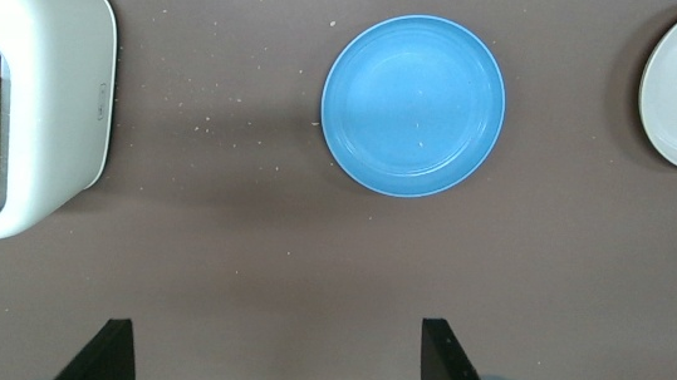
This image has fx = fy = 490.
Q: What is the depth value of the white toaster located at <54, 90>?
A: 393 mm
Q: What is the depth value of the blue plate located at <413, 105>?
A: 540 mm
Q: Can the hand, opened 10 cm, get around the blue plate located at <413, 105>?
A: no
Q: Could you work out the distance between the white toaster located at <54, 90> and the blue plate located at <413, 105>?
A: 354 mm
